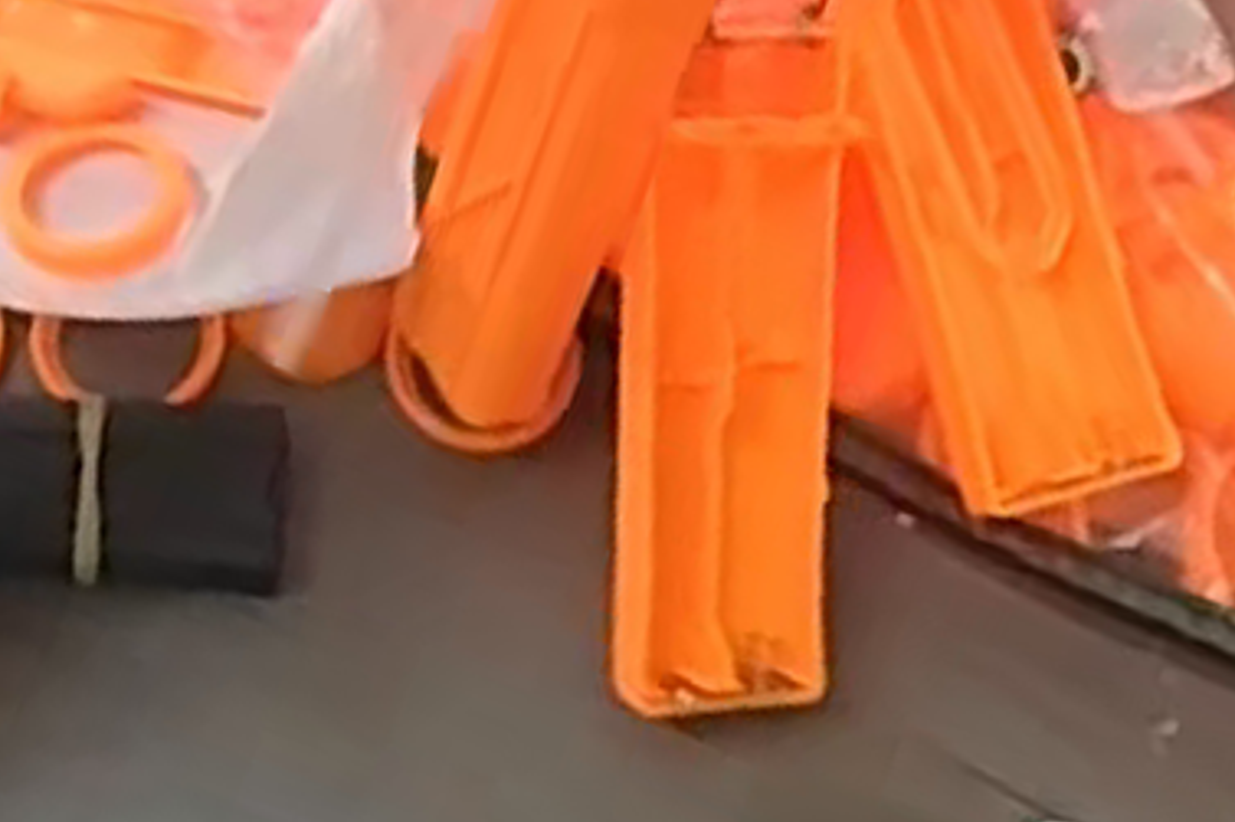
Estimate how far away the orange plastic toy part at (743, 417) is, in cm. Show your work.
Edges: (739, 40), (714, 715)
Actual span ≈ 11.1 cm
Span in pixels = √((739 - 714)² + (715 - 40)²) = 675 px
Focal length ≈ 2260 px
Depth = focal length × actual span / span in pixels = 2260 × 11.1 / 675 = 37.2 cm
